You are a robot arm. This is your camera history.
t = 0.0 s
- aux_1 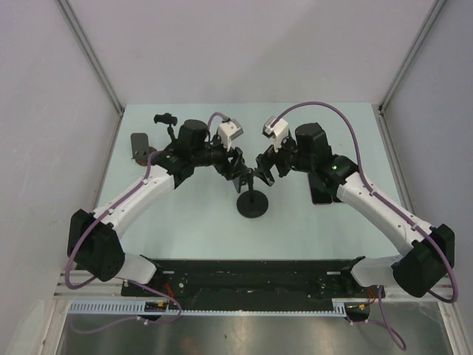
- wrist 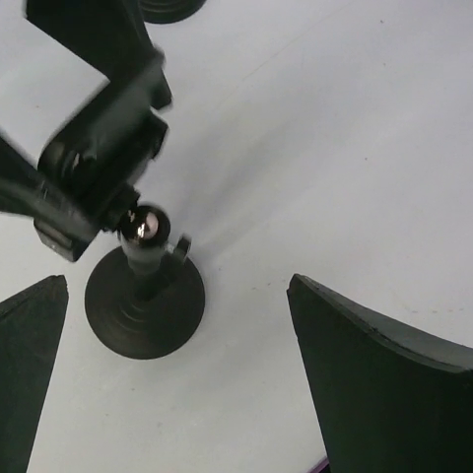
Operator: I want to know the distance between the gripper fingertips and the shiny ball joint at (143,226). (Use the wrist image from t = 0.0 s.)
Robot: About 0.054 m.
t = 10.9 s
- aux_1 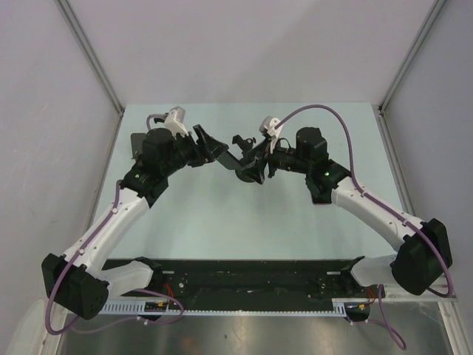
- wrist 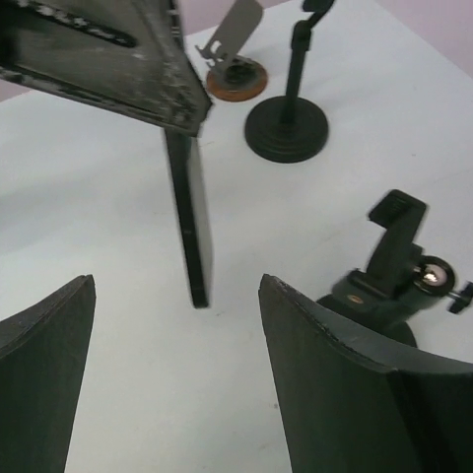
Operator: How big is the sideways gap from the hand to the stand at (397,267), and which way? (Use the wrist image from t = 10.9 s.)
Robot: Right: 0.124 m.
